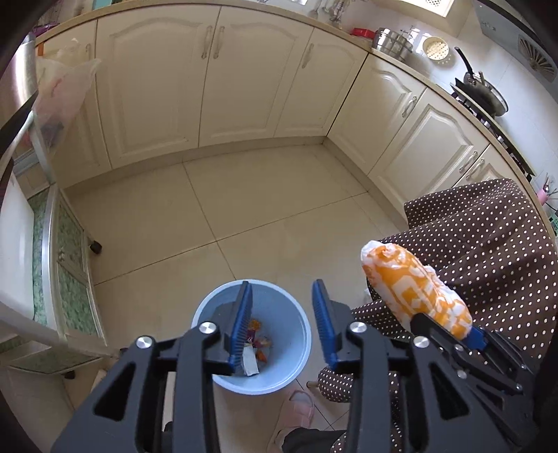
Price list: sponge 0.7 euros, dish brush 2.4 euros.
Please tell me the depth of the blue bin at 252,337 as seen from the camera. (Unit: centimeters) approximately 56.6 centimeters
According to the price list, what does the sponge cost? 0.7 euros
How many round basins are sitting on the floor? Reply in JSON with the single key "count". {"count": 1}
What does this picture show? A kitchen seen from a gripper's camera, with cream cabinets along the walls, a tiled floor, a light blue basin on the floor, and a person in polka-dot clothing beside an orange and white packet.
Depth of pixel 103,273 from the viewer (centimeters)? approximately 54.6 centimeters
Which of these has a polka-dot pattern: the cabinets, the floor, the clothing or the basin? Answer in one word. Clothing
